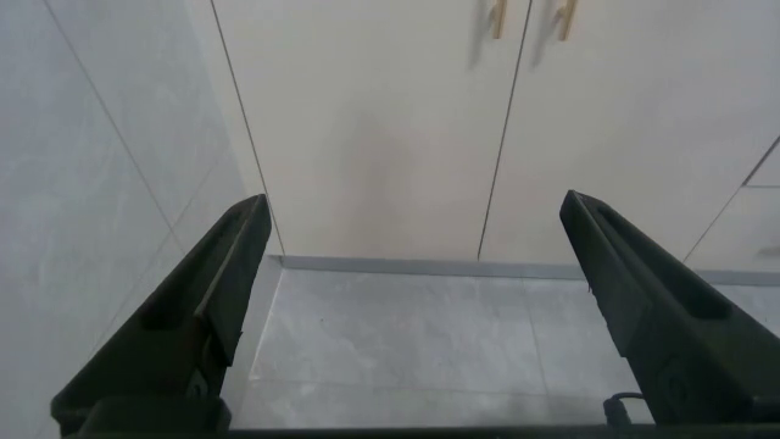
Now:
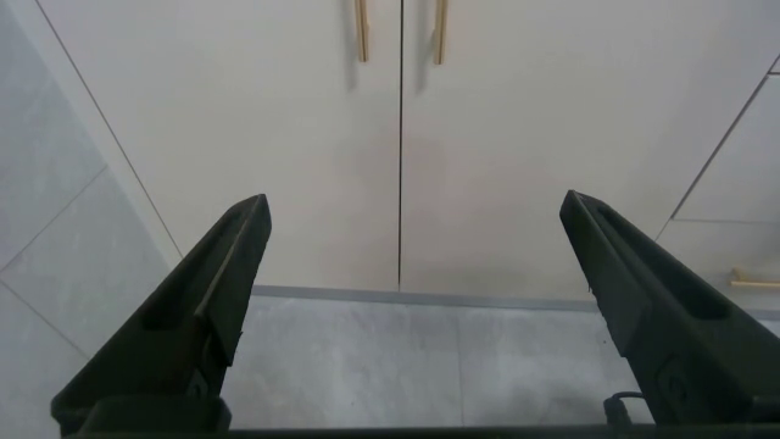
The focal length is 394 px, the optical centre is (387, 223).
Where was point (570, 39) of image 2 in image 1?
[674, 20]
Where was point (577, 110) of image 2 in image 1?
[669, 84]
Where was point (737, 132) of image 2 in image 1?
out of view
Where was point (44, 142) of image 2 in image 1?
[195, 111]
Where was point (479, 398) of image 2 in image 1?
[554, 358]
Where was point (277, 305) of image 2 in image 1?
[352, 279]
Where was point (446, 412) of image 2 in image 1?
[526, 371]
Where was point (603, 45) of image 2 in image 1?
[702, 25]
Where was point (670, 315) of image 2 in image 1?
on the gripper
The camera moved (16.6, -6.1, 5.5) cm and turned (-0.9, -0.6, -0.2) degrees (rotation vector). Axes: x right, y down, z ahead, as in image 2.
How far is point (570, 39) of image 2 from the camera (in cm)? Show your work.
Match in image 1: (674, 20)
Lens distortion: too large to triangulate
Estimated depth: about 40.9 cm
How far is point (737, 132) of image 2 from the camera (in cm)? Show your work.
Match in image 1: out of view, so can't triangulate
Estimated depth: about 46.9 cm
